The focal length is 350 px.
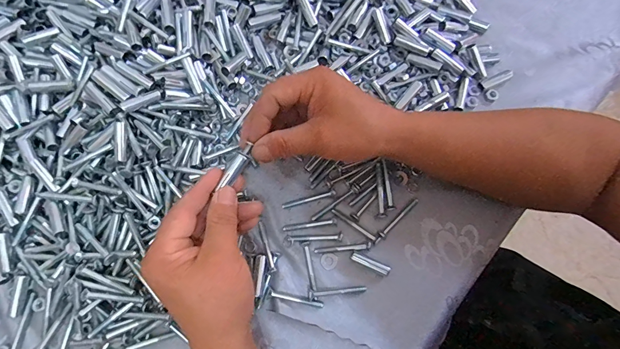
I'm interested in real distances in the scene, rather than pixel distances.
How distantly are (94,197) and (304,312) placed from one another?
232 millimetres

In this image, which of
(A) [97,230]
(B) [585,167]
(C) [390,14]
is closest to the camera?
(B) [585,167]

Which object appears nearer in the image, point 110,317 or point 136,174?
point 110,317

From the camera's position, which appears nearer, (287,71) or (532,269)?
(287,71)

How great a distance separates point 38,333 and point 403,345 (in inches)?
13.69

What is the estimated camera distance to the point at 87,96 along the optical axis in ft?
1.162

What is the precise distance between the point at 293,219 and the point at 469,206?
0.184 meters

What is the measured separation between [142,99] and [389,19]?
0.925 feet

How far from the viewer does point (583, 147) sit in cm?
29.2

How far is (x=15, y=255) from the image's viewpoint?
0.344 m

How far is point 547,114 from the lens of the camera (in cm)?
31.4

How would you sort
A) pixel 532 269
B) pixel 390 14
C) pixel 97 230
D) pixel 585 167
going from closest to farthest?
1. pixel 585 167
2. pixel 97 230
3. pixel 390 14
4. pixel 532 269

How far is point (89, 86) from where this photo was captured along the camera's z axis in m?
0.350

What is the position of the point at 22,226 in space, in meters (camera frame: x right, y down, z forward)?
(-0.288, 0.052, 0.348)

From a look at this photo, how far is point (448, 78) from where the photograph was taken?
39.0cm

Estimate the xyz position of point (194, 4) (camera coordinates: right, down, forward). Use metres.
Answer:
(-0.129, -0.191, 0.390)

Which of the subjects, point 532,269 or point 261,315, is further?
point 532,269

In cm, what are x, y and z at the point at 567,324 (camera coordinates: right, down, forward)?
(33.6, 19.6, 45.4)

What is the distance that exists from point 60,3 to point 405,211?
1.527 feet

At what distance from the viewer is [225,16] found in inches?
15.27

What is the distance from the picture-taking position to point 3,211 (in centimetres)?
34.7

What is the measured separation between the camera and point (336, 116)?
280 millimetres

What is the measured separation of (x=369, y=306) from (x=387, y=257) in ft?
0.164
